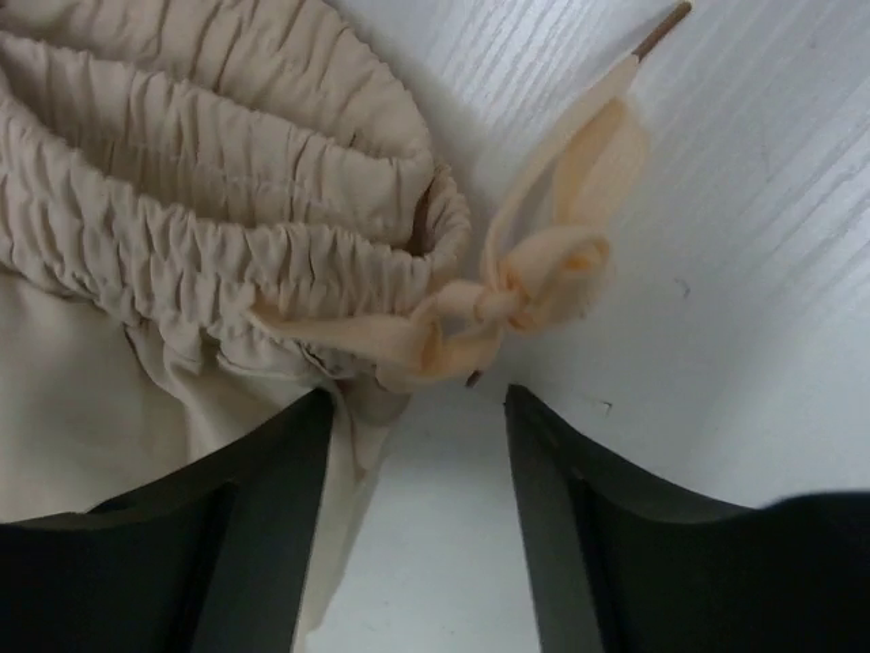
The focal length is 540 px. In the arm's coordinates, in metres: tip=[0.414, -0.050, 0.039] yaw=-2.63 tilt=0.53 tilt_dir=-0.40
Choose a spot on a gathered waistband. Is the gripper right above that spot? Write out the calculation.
Gathered waistband: at (204, 136)
Where the gripper would land: (418, 399)
Gap right in the picture ≈ -0.040 m
Gap up in the picture ≈ 0.071 m
Picture right, in the arm's axes = (cos(yaw), sin(yaw)) = (cos(-2.63), sin(-2.63)) = (-0.872, -0.490)
Picture up, in the arm's axes = (-sin(yaw), cos(yaw)) = (0.490, -0.872)
Move = gap right × picture right + gap up × picture up = -0.040 × (-0.872, -0.490) + 0.071 × (0.490, -0.872) = (0.070, -0.042) m
Goal = tip + move = (0.414, -0.050) + (0.070, -0.042) = (0.484, -0.092) m
Length of the move = √(0.070² + (-0.042)²) = 0.082 m
Lined up (within 0.02 m)? 0.082 ≥ 0.02, so no
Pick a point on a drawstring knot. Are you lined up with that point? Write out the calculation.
Drawstring knot: at (524, 293)
Where the gripper would land: (418, 399)
Gap right in the picture ≈ 0.028 m
Gap up in the picture ≈ 0.037 m
Picture right, in the arm's axes = (cos(yaw), sin(yaw)) = (cos(-2.63), sin(-2.63)) = (-0.872, -0.490)
Picture up, in the arm's axes = (-sin(yaw), cos(yaw)) = (0.490, -0.872)
Move = gap right × picture right + gap up × picture up = 0.028 × (-0.872, -0.490) + 0.037 × (0.490, -0.872) = (-0.006, -0.046) m
Goal = tip + move = (0.414, -0.050) + (-0.006, -0.046) = (0.408, -0.096) m
Length of the move = √((-0.006)² + (-0.046)²) = 0.046 m
Lined up (within 0.02 m)? 0.046 ≥ 0.02, so no
